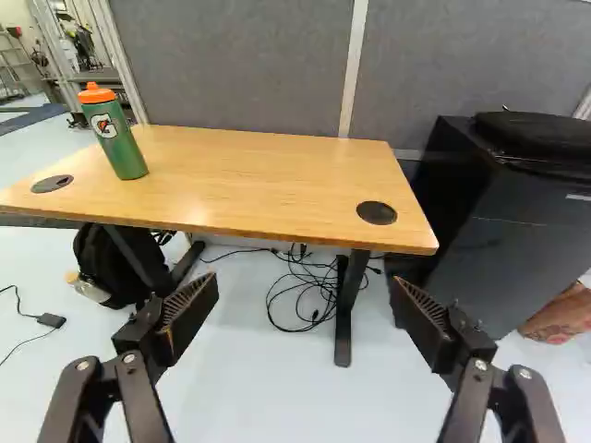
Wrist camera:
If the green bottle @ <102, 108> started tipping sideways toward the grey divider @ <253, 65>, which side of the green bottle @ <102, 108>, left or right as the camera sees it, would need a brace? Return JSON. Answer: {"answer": "right"}
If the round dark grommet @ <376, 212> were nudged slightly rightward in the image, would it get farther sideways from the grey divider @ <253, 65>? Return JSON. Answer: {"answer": "yes"}
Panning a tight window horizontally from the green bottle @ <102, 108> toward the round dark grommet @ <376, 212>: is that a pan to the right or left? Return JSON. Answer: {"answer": "right"}
